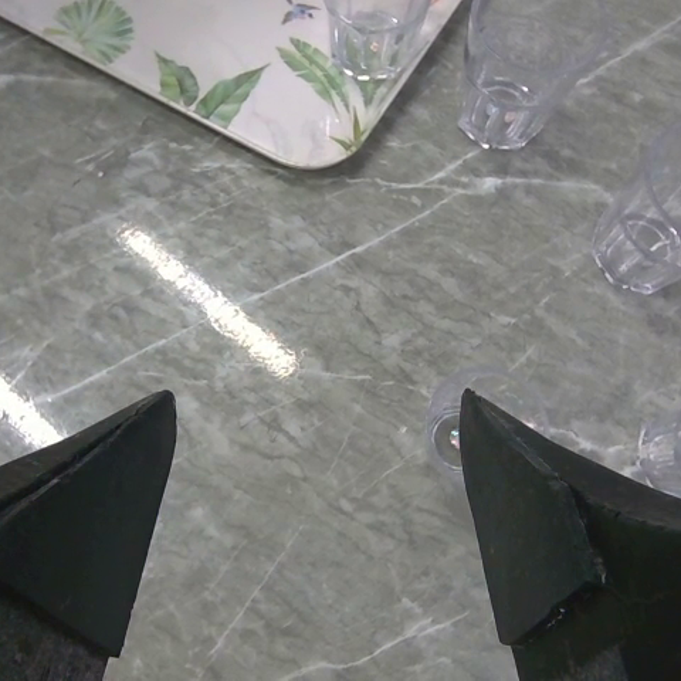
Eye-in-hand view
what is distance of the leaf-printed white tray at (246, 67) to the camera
Relative to the camera, the leaf-printed white tray sits at a depth of 0.426 m.
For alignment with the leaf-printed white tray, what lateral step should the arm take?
For the fingers to line up with the leaf-printed white tray, the hand should shift 0.065 m to the left.
